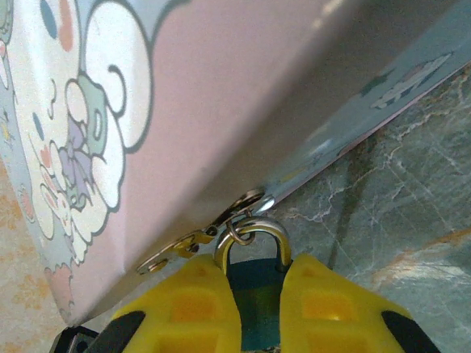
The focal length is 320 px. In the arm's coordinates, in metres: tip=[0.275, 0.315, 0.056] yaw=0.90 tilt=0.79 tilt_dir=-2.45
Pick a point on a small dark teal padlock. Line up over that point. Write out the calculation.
Small dark teal padlock: at (255, 280)
Where the gripper would land: (332, 229)
Error right in the image ≈ 0.008 m, after correcting for the viewing angle (in raw pixels, the point is left of the landing spot)
Error up in the image ≈ 0.008 m, after correcting for the viewing angle (in raw pixels, the point is below the landing spot)
Image right, in the arm's axes = (cos(yaw), sin(yaw)) = (cos(0.90), sin(0.90)) = (0.622, 0.783)
Image up, in the arm's axes = (-sin(yaw), cos(yaw)) = (-0.783, 0.622)
Move = error right · image right + error up · image up = 0.008 · (0.622, 0.783) + 0.008 · (-0.783, 0.622) = (-0.001, 0.011) m
New position = tip + move = (0.275, 0.315) + (-0.001, 0.011) = (0.274, 0.326) m
Length of the move = √((-0.001)² + 0.011²) = 0.011 m
Already lined up (within 0.02 m)? 0.011 < 0.02, so yes
